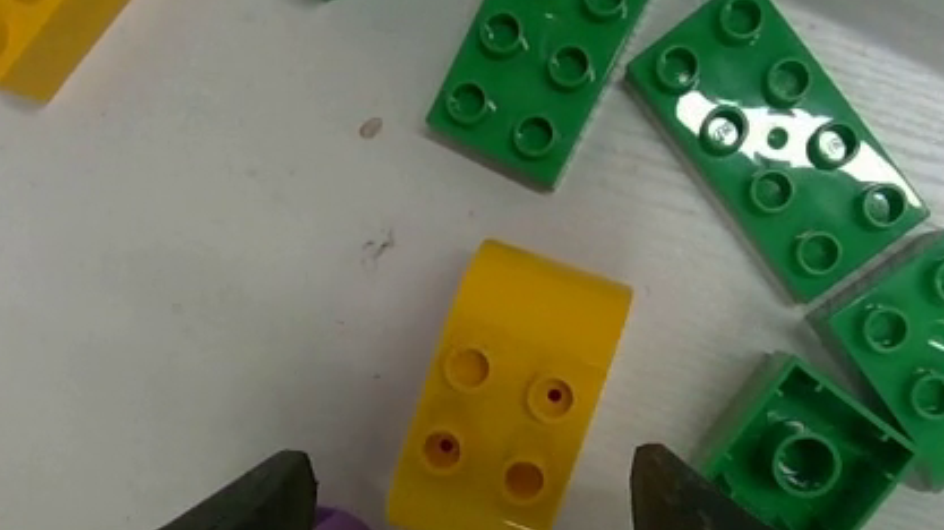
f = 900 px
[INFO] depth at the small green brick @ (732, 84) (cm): 18.5
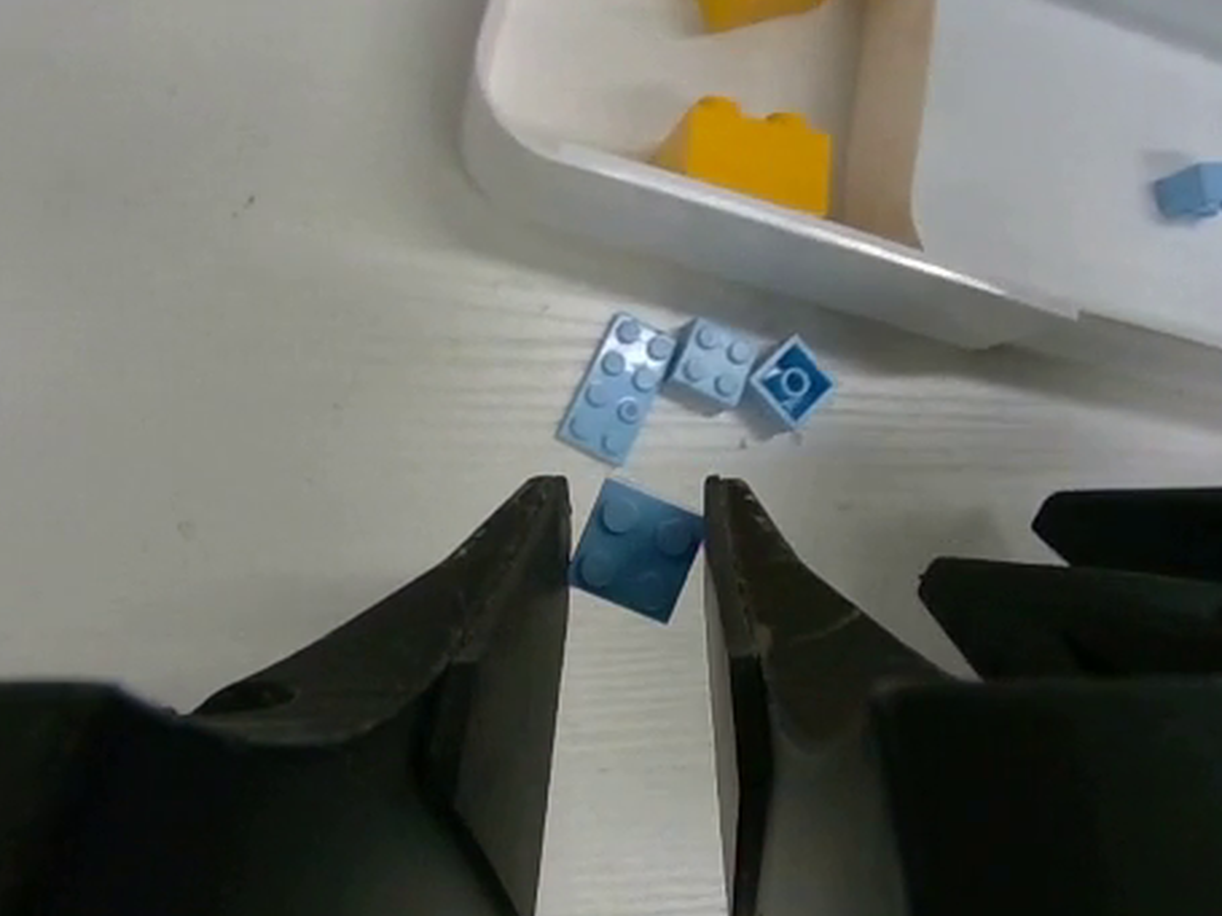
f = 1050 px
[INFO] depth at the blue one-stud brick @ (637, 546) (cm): 15.6
